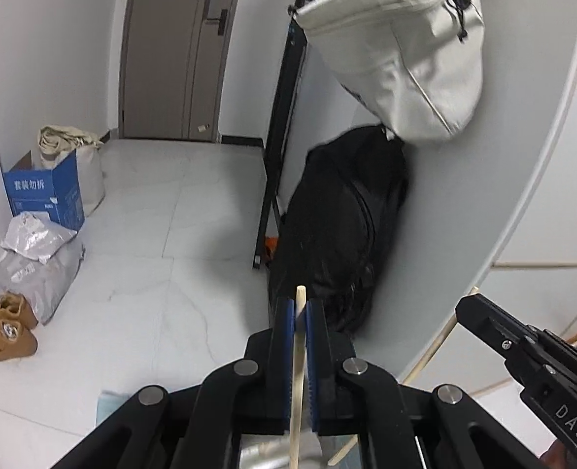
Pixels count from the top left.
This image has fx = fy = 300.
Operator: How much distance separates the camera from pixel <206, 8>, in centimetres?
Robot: About 170.0 centimetres from the camera.
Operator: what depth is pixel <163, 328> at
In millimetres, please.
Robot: Estimated at 926 millimetres.
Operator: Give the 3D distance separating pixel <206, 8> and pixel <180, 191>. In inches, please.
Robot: I get 54.7 inches.
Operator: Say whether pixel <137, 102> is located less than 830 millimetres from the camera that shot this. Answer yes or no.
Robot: No.
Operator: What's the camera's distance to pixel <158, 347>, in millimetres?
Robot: It's 861 millimetres away.
